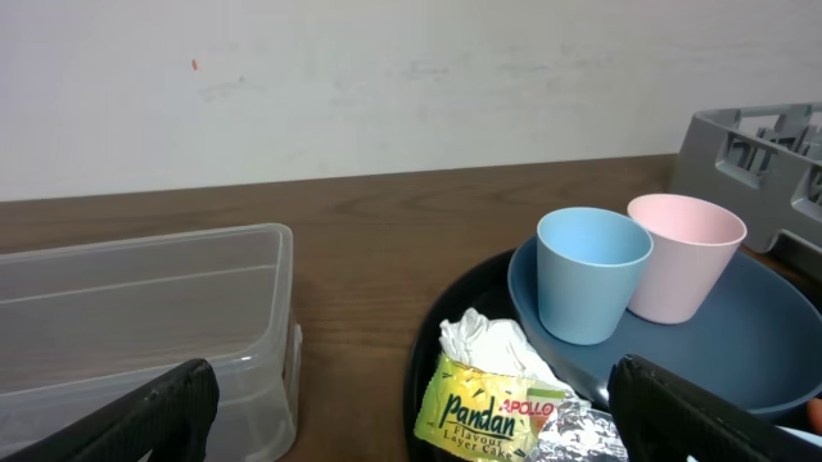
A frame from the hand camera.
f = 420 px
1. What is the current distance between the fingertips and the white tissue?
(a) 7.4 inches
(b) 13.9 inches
(a)
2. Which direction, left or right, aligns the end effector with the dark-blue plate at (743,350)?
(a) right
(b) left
(a)
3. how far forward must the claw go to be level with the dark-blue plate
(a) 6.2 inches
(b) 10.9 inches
(a)
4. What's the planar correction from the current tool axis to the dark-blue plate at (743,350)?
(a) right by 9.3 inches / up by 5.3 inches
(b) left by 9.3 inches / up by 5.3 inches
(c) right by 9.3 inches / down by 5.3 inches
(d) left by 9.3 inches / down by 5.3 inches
(c)
